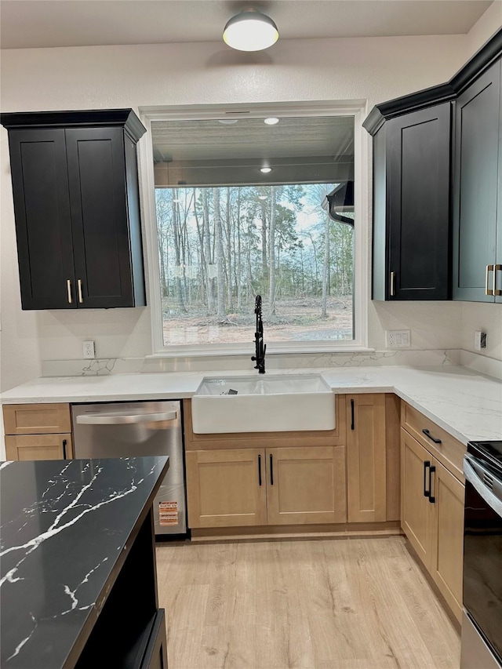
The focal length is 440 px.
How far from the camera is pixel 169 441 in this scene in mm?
2406

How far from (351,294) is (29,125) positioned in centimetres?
222

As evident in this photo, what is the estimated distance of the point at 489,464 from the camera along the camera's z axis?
1.36 metres

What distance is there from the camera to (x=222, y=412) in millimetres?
2371

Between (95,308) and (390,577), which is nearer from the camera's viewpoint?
(390,577)

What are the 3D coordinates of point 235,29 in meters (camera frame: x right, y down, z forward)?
(-0.08, -1.64, 2.34)

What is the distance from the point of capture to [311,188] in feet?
9.71

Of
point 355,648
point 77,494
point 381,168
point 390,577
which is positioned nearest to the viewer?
point 77,494

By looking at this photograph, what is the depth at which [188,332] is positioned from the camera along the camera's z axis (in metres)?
3.03

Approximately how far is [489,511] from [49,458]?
2.10m

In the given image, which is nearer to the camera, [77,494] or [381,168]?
[77,494]

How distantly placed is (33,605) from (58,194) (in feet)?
7.71

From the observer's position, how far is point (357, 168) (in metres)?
2.88

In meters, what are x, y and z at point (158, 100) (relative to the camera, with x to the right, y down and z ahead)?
(-0.59, -1.50, 2.79)

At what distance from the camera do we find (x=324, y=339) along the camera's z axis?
3.03 metres

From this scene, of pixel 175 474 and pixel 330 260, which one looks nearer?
pixel 175 474

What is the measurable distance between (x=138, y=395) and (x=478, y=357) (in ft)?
6.67

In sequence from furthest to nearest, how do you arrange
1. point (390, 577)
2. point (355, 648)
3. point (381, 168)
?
point (381, 168)
point (390, 577)
point (355, 648)

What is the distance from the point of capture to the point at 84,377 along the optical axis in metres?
2.83

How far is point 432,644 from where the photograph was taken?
1749mm

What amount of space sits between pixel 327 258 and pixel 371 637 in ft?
7.02

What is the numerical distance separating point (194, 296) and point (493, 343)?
6.18 ft

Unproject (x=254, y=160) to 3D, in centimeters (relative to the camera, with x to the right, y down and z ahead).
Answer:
(2, -118, 295)
